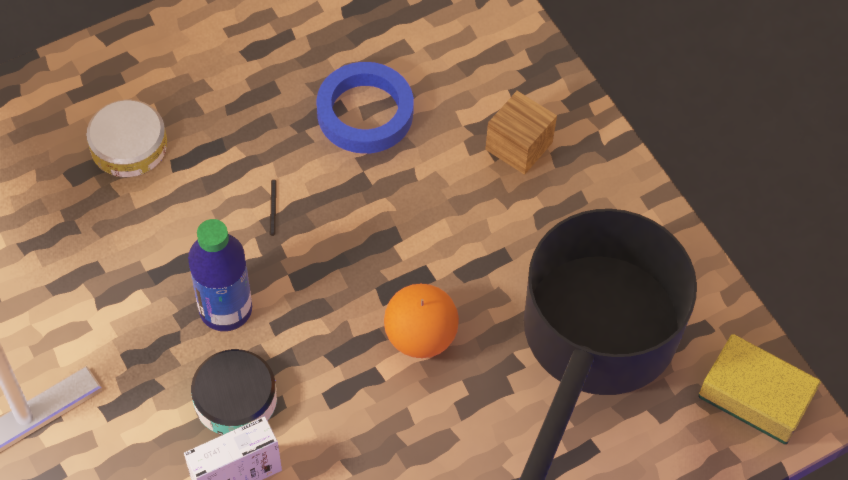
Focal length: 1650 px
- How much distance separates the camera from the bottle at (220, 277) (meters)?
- About 1.63 metres.
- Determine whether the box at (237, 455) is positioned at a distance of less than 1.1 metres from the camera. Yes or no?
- No.
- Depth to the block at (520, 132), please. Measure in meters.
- About 1.80 metres.
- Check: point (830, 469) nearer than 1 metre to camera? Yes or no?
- No.
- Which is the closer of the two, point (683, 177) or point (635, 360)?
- Point (635, 360).
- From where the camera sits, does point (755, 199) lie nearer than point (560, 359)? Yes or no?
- No.
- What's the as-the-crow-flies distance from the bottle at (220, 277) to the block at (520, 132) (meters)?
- About 0.38 metres.
